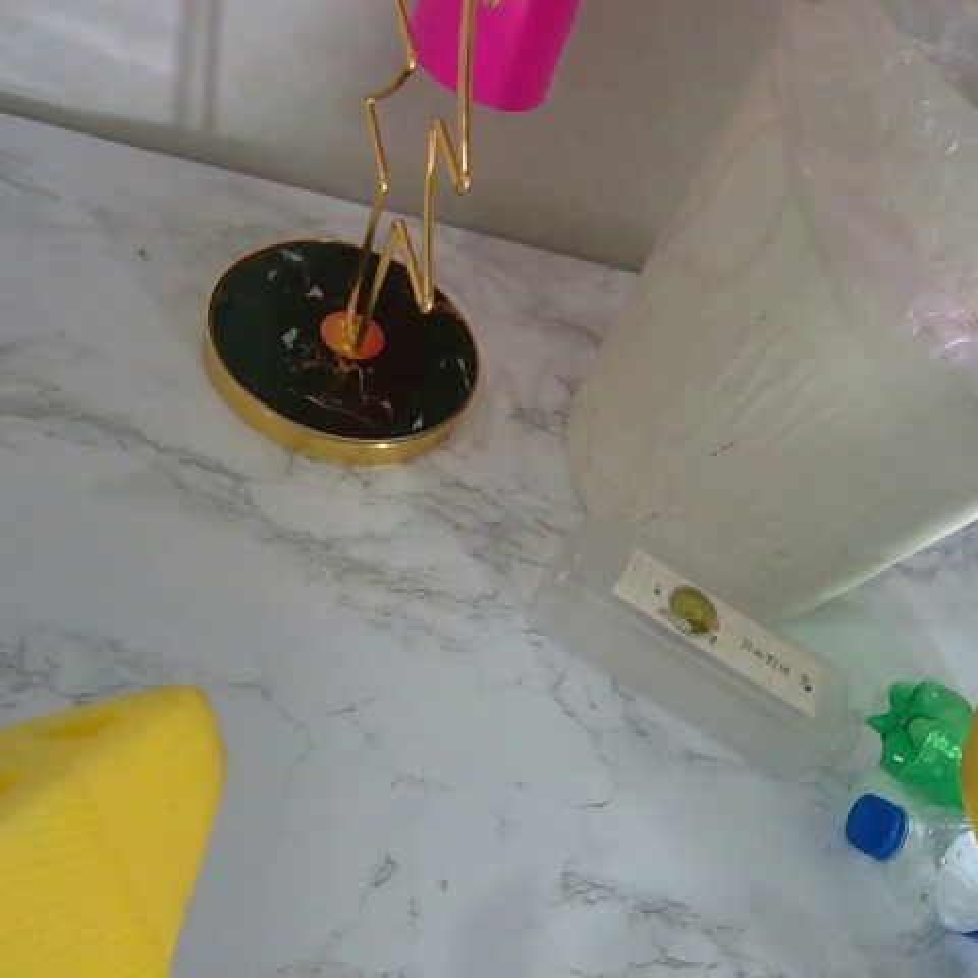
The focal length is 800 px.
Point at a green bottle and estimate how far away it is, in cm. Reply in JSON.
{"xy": [924, 724], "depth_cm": 44.5}
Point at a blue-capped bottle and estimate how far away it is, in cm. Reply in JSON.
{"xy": [928, 850], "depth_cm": 45.6}
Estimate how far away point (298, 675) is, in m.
0.362
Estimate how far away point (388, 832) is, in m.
0.342
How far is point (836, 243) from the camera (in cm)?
29.3
